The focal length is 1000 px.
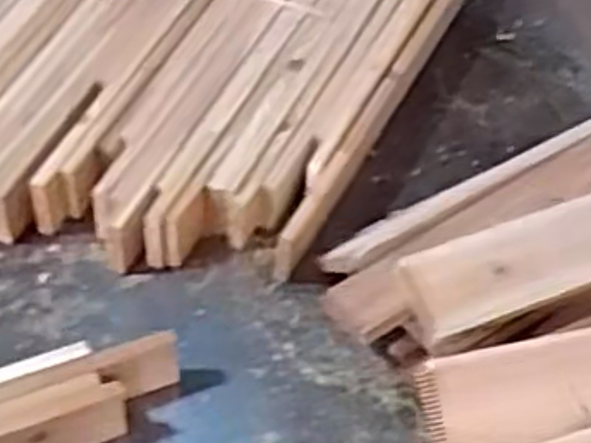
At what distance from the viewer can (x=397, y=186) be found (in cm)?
102.4

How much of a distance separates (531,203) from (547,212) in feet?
0.125

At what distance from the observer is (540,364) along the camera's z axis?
2.519 ft

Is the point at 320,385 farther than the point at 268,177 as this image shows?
No

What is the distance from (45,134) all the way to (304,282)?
0.277 metres

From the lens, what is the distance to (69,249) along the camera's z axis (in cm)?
92.3

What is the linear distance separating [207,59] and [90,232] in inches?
8.79

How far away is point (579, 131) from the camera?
1012 mm

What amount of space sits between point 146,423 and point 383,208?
333 mm

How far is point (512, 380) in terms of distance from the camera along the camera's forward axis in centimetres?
75.4

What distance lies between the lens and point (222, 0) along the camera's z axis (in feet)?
3.550

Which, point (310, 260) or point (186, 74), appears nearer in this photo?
point (310, 260)

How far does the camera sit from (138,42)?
41.05 inches

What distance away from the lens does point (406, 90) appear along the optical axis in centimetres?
107.2

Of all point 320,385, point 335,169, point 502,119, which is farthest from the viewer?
point 502,119

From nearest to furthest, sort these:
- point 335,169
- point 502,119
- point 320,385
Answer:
point 320,385, point 335,169, point 502,119

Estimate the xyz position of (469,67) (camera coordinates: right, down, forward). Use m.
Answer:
(0.199, -0.175, 1.140)

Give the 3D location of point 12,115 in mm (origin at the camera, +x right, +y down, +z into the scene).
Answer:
(-267, -99, 970)

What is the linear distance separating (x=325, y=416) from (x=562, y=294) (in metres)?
0.221

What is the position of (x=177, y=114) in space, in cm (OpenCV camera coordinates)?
(-11.3, -10.3, 97.6)

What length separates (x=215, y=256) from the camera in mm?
932

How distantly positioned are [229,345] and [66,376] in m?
0.153

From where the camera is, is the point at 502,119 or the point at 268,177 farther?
the point at 502,119
